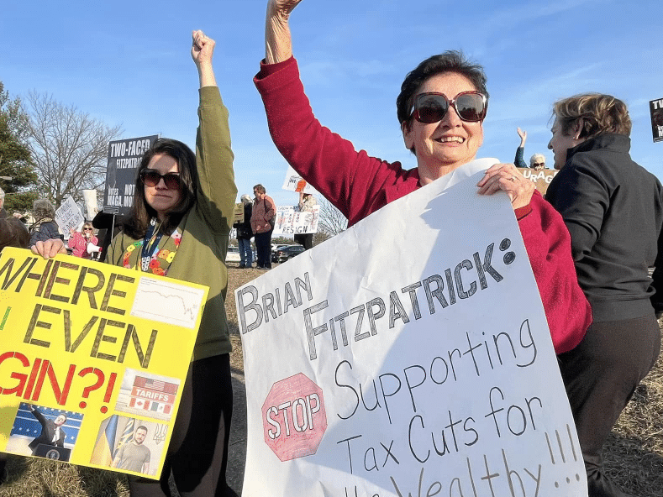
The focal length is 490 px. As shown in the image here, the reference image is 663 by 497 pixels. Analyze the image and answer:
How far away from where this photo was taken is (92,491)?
116 inches

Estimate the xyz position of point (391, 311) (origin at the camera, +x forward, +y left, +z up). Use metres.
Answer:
(1.20, -0.15, -0.16)

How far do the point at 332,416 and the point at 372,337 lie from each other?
0.76 ft

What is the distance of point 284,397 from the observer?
134 cm

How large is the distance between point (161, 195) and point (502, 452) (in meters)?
1.55

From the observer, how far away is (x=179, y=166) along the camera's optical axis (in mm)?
1958

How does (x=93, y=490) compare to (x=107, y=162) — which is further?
(x=107, y=162)

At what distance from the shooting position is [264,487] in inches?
50.9

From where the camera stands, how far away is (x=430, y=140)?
1.35 meters

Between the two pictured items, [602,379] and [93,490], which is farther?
[93,490]

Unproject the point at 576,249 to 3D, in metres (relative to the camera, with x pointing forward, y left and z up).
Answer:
(1.75, -0.88, -0.01)

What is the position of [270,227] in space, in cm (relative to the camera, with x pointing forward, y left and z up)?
(1167, 147, 51)

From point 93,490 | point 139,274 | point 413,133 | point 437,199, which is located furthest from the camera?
point 93,490

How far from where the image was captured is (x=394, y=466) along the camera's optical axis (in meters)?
1.11

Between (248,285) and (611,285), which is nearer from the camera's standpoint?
(248,285)

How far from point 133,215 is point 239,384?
3234mm

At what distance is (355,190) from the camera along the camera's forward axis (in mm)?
1471

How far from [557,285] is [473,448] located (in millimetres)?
401

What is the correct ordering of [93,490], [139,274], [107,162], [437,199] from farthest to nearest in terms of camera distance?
1. [107,162]
2. [93,490]
3. [139,274]
4. [437,199]

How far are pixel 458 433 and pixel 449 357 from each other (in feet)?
0.54

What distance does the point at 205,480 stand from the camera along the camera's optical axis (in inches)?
74.4

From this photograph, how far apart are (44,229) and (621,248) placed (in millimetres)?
5437

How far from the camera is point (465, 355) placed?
1.08 m
